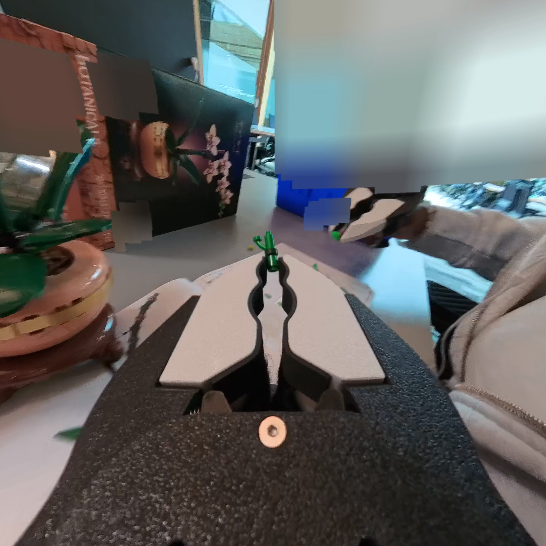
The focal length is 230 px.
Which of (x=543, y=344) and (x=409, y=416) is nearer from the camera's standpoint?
(x=409, y=416)

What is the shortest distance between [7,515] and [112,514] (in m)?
0.125

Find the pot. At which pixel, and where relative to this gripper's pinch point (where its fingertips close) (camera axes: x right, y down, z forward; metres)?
[56, 298], offset (-0.112, 0.022, -0.026)

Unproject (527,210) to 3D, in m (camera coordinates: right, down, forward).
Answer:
(2.742, -0.669, 2.467)

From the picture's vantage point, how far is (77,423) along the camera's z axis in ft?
0.435

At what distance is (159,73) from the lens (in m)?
0.239

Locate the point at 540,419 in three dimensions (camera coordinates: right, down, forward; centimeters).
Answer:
(14.9, 8.2, 12.8)

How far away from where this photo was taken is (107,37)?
0.285 m

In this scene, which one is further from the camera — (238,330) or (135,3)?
(135,3)

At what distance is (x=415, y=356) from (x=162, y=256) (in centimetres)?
29.6

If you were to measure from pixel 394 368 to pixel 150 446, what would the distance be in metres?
0.064

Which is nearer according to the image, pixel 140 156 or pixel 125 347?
pixel 125 347

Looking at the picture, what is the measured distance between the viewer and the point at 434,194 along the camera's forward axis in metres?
4.237

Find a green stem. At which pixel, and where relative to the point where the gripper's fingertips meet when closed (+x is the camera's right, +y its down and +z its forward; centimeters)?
(270,251), offset (-0.2, -0.4, -0.9)

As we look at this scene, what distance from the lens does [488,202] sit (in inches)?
141.46

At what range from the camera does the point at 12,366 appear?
0.125 m

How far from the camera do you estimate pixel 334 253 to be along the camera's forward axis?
434mm

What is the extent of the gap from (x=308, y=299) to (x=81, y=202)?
272 mm

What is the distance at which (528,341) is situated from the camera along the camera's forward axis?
0.538 feet

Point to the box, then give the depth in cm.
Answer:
(183, 156), 30.6 cm
